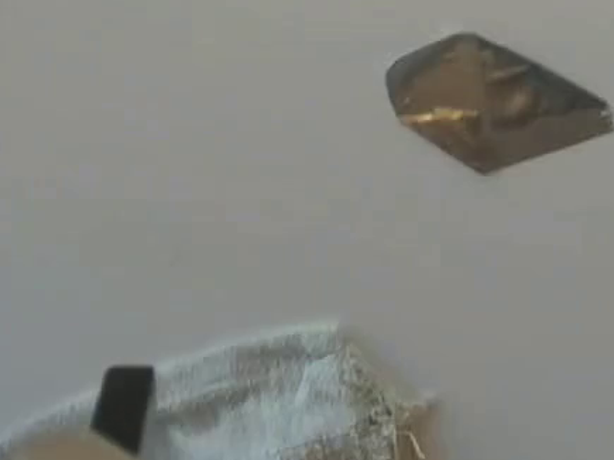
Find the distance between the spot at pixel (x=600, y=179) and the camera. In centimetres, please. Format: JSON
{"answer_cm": 34.2}
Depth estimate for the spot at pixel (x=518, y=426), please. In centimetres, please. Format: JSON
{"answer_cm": 35.7}
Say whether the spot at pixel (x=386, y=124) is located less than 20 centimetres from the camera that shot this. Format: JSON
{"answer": false}
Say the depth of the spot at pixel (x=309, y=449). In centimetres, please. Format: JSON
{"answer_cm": 34.3}
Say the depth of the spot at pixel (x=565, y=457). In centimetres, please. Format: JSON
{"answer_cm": 35.9}
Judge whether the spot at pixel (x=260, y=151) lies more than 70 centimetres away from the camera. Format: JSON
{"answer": false}
